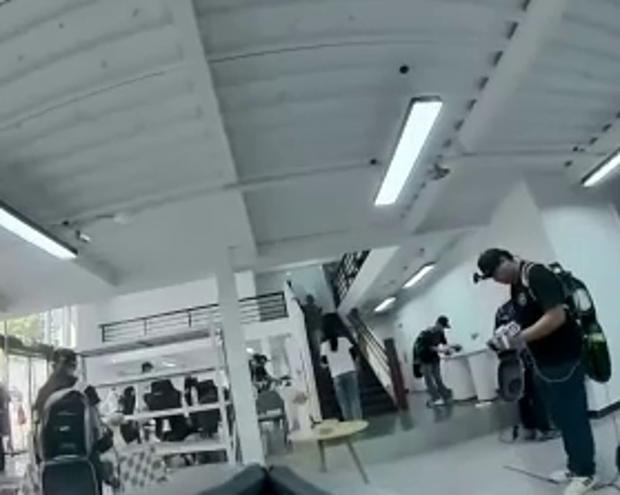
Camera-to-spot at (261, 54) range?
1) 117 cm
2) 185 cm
2

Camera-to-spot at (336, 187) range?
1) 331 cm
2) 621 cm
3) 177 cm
1

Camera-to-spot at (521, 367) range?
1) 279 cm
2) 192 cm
1

